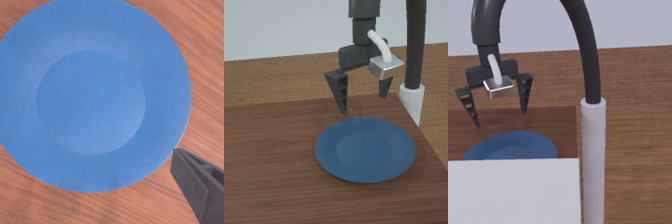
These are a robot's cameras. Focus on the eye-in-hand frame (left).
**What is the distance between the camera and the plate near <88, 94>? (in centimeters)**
About 23.3 cm.

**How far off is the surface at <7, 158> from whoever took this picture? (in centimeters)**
About 25.9 cm.

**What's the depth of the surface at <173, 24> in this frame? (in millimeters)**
About 217 mm.

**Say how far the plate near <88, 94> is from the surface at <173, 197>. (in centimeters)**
About 22.1 cm.

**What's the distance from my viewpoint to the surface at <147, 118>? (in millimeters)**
About 247 mm.

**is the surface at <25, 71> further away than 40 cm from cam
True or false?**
False.

